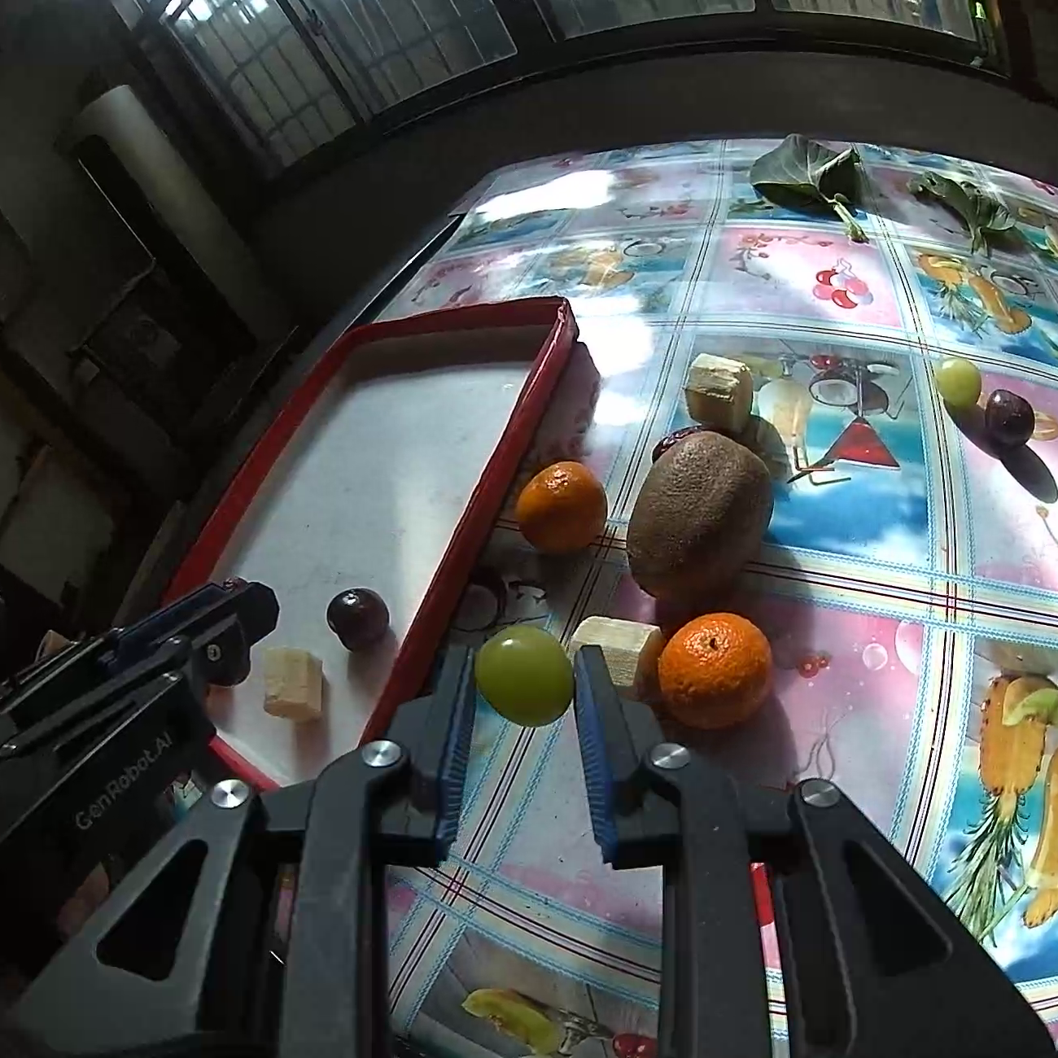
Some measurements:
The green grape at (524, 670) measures 25 mm across.
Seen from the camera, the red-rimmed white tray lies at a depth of 274 mm.
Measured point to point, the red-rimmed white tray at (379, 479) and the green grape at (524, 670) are 189 mm apart.
